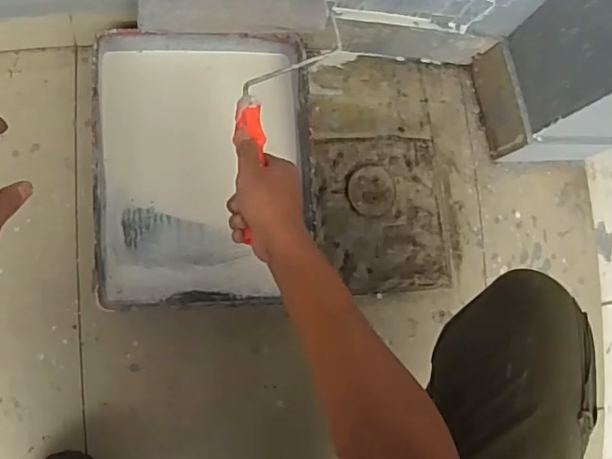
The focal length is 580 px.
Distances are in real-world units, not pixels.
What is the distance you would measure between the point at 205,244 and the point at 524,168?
1.832 feet

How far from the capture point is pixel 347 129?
843mm

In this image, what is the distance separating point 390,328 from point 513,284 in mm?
244

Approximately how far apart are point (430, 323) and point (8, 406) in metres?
0.601

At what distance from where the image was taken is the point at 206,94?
29.59 inches

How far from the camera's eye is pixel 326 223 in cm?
80.8

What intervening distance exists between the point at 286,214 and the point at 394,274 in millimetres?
353

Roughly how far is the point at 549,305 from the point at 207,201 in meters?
0.433

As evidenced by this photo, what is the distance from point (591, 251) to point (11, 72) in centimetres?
98.6

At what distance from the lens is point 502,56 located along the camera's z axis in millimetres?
843

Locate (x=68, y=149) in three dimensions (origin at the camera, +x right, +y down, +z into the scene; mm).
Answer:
(-312, -111, 720)

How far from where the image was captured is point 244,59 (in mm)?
769

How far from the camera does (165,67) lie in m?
0.745

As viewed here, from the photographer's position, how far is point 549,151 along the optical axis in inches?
36.54

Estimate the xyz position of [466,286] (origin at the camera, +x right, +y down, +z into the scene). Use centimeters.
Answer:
(24.9, 8.3, 86.2)

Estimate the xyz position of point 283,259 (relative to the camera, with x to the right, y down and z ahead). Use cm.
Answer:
(-2.0, 2.6, 50.6)

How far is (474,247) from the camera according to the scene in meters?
0.872

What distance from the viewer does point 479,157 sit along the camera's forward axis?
0.897 metres
